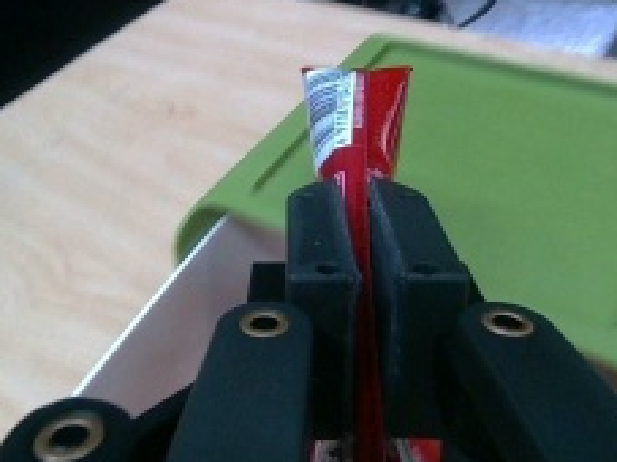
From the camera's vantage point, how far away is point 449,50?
0.25 m

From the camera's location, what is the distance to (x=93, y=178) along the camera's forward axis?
1.352 ft

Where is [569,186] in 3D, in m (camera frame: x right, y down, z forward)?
(0.083, -0.014, 0.189)

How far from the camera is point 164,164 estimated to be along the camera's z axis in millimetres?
414

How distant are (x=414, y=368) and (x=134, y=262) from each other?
29.8 centimetres

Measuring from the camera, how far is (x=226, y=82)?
47.9cm

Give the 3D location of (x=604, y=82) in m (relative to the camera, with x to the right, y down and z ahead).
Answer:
(0.111, -0.056, 0.221)

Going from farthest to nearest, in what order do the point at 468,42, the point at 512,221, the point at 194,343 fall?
1. the point at 468,42
2. the point at 194,343
3. the point at 512,221

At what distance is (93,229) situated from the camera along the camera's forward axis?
37.6cm

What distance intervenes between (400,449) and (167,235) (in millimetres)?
297

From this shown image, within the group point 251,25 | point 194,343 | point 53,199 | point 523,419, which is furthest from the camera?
point 251,25

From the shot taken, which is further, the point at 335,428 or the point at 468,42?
the point at 468,42

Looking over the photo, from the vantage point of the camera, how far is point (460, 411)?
0.07 metres

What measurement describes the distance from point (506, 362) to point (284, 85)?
16.78 inches

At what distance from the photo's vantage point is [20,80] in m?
1.01

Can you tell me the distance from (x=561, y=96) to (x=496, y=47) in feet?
0.94

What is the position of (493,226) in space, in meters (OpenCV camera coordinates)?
(0.056, -0.001, 0.180)

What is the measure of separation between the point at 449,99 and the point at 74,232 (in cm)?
25.9

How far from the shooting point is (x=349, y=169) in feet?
0.38

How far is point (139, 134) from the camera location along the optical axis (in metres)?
0.44

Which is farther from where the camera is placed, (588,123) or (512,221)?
(588,123)

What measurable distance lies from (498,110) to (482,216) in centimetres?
5.8

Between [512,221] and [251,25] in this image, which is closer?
[512,221]
